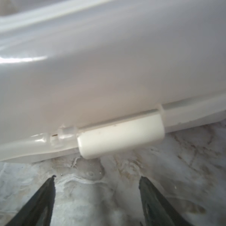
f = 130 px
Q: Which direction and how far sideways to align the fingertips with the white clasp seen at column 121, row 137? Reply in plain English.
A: 12 millimetres right, more or less.
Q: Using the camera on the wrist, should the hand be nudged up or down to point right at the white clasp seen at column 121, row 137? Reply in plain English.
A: Nudge it up.
